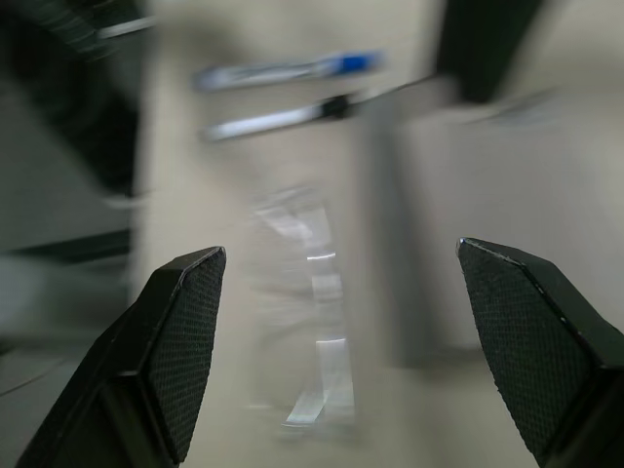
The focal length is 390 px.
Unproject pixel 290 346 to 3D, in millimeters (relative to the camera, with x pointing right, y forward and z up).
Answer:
(-8, 190, -56)

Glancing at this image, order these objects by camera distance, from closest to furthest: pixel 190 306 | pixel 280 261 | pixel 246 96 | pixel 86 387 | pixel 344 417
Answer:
1. pixel 86 387
2. pixel 190 306
3. pixel 344 417
4. pixel 280 261
5. pixel 246 96

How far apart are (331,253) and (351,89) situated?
128mm

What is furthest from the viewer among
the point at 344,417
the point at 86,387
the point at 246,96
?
the point at 246,96

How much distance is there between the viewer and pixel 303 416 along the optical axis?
0.174 m

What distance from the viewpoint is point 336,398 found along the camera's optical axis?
17.7cm

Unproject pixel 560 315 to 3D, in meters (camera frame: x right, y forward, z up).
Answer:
(0.043, 0.064, -0.014)

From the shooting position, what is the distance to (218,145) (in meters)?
0.258

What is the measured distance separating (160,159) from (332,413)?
191mm

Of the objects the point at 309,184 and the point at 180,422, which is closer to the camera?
the point at 180,422

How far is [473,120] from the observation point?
23.6 cm

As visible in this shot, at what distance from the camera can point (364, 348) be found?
18.6cm

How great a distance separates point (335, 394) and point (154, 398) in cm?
13.2

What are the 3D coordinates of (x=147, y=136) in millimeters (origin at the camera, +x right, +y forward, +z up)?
(-111, 268, 68)

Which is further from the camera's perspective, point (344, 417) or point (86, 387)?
point (344, 417)

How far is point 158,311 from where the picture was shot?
6.6 cm

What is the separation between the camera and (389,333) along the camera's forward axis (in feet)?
0.613

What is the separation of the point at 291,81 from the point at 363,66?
0.053m

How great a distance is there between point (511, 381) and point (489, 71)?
214 mm

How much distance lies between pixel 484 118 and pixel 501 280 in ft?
0.616

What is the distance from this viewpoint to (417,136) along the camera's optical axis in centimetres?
23.0

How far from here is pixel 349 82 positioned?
27.3cm
